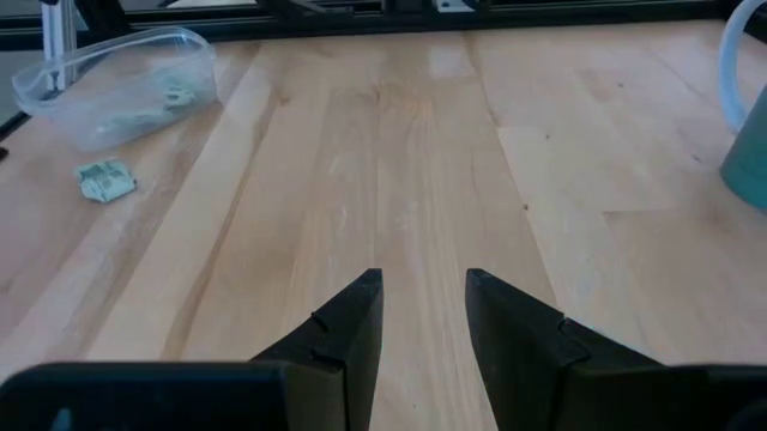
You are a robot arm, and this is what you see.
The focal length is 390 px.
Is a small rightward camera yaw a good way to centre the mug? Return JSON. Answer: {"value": "yes"}
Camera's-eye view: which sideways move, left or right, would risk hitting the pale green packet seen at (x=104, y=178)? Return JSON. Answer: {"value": "left"}
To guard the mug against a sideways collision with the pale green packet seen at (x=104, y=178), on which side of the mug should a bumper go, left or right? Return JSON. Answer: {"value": "left"}
